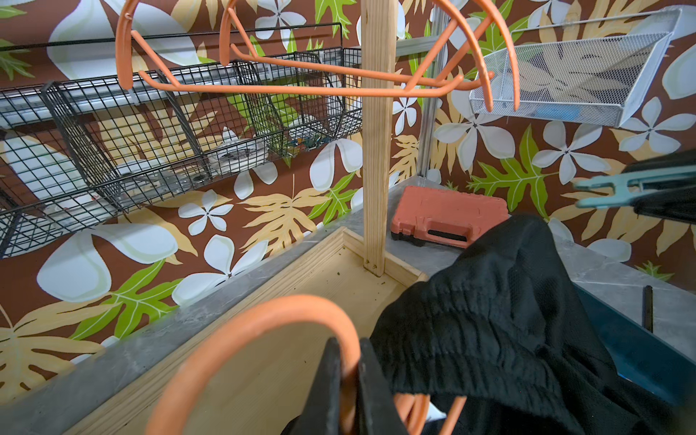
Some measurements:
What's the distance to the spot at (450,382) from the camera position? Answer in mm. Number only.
91

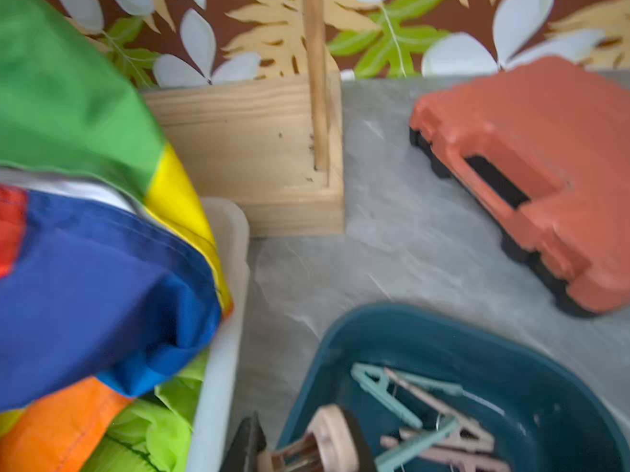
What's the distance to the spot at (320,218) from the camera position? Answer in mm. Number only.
338

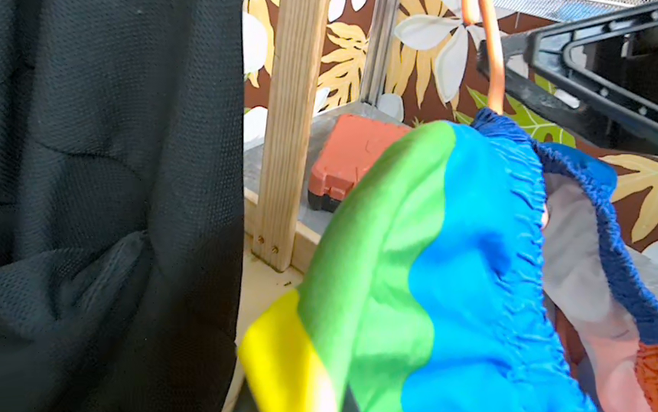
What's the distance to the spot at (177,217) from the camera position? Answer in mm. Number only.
189

